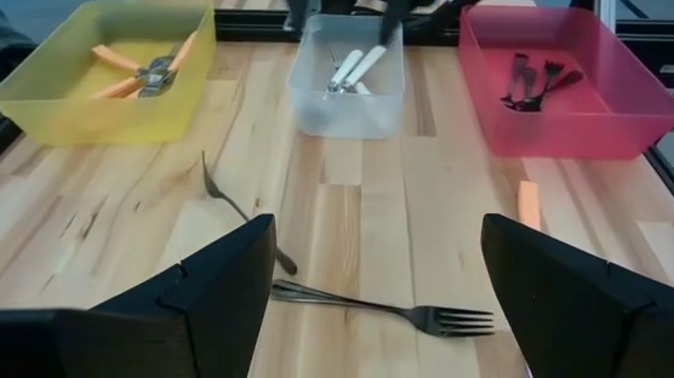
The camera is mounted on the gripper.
the yellow bin near 98,116 lateral side vs the fingertips:
Left.
three-part fingertip move to the dark fork handle near 289,291:
Left: 55 millimeters; down: 153 millimeters; forward: 171 millimeters.
gripper advance to level with the yellow bin near 98,116:
311 millimeters.
